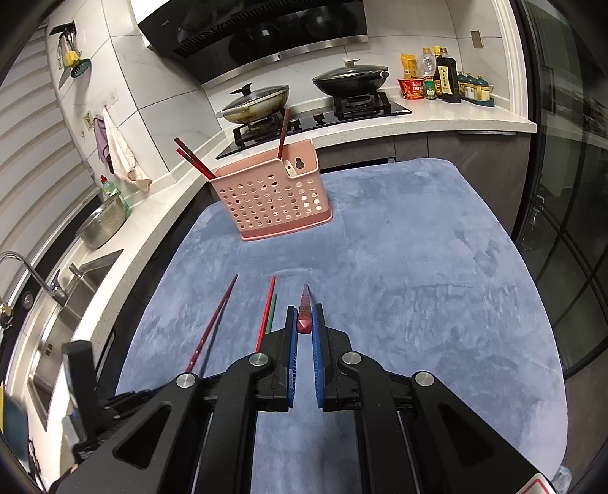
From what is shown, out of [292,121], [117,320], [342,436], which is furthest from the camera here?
[292,121]

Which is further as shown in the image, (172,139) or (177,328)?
(172,139)

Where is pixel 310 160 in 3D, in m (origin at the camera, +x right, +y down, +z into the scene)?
(0.009, -0.169, 0.395)

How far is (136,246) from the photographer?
1.643 feet

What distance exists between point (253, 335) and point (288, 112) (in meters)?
0.351

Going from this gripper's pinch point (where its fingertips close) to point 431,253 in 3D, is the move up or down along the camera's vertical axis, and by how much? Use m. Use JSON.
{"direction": "up", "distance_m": 0.040}

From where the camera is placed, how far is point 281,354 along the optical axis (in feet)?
0.268

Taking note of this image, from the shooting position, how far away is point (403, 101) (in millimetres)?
833

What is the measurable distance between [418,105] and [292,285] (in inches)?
35.51

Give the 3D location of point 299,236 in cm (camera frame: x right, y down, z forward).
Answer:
(-1.2, -3.4, 42.2)

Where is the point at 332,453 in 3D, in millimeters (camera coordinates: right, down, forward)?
(27, 199, 174)

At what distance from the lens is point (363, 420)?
0.048 m

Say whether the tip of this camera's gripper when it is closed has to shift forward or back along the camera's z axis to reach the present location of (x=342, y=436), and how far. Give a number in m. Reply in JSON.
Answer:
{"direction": "forward", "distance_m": 0.056}

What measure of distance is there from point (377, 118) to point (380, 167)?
293 millimetres

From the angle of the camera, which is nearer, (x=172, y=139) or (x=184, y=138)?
(x=172, y=139)

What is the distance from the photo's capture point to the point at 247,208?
408mm

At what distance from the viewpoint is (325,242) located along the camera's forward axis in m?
0.393

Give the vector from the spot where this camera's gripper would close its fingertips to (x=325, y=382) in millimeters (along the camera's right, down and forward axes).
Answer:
(5, 3, -62)

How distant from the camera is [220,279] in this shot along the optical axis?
0.403 m

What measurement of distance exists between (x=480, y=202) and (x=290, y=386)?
1.508ft

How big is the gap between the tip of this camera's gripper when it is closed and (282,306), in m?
0.204

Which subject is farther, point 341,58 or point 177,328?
point 341,58

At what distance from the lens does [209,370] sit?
0.918 ft

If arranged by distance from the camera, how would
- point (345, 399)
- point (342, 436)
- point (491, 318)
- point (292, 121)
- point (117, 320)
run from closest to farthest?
1. point (345, 399)
2. point (342, 436)
3. point (491, 318)
4. point (117, 320)
5. point (292, 121)

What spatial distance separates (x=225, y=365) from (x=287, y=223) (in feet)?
0.871

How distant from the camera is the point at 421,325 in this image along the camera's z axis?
24.4cm

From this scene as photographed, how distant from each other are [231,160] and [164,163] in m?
0.288
